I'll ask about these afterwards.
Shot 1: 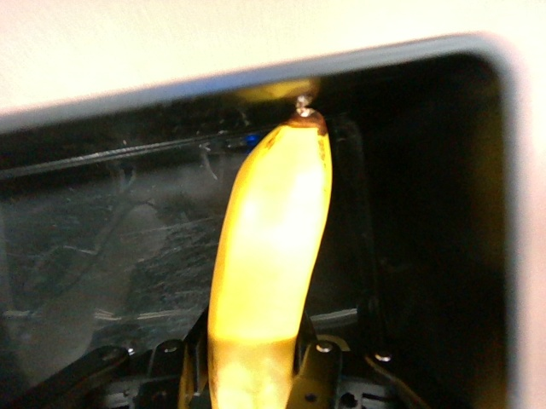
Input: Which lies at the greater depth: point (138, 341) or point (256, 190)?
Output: The farther one is point (138, 341).
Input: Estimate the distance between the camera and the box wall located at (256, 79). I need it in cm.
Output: 9.6 centimeters or so.
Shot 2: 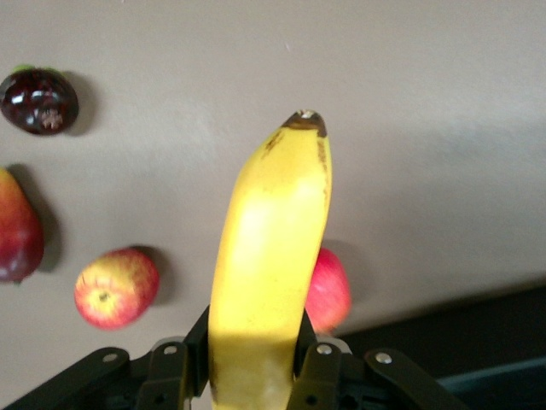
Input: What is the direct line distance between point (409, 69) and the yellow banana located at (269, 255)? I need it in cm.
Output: About 26.8 centimeters apart.
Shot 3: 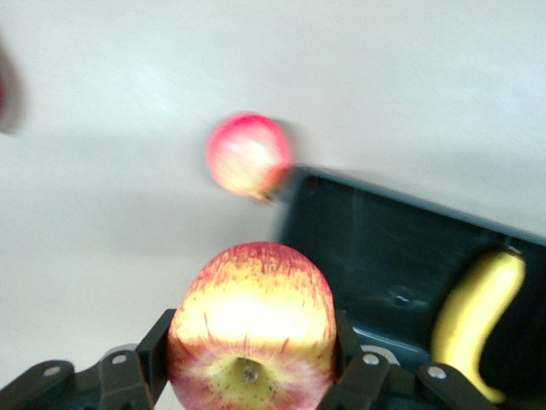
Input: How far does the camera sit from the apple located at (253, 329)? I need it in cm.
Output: Around 11.2 centimeters.
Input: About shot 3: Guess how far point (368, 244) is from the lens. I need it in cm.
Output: It's roughly 36.6 centimeters from the lens.
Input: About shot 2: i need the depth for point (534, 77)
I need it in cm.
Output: Close to 29.3 centimeters.
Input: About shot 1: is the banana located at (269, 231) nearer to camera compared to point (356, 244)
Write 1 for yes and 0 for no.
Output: 1
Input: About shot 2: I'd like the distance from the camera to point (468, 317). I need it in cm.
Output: That's 32.1 centimeters.
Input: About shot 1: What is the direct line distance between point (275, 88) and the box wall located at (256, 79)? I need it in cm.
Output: It comes to 0.7 centimeters.
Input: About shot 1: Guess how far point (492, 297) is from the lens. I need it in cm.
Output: About 9.5 centimeters.
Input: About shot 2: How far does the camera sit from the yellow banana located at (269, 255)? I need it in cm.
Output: Roughly 11.0 centimeters from the viewpoint.
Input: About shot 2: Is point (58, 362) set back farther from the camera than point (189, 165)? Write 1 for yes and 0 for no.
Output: 1
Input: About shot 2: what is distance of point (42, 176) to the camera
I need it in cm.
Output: Approximately 35.1 centimeters.
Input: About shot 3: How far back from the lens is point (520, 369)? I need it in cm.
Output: I'd estimate 37.5 centimeters.
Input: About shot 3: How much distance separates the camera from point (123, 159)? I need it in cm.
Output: Roughly 37.4 centimeters.
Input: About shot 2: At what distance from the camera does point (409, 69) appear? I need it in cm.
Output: The depth is 30.0 centimeters.
